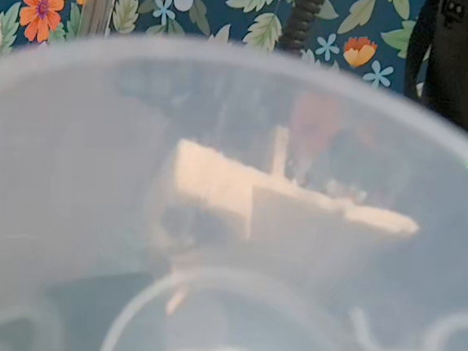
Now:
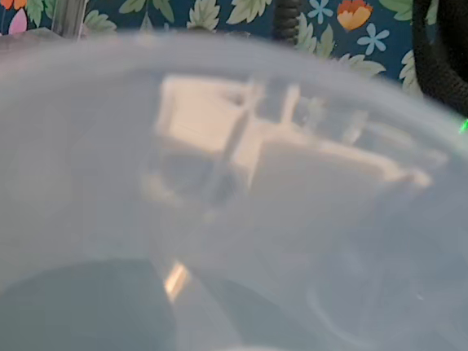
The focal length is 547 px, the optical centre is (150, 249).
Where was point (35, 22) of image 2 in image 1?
hidden
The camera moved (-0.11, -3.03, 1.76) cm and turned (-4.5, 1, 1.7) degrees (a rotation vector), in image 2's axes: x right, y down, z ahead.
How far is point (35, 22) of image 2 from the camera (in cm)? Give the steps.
Match in image 1: hidden, so can't triangulate
Depth ≈ 78.3 cm
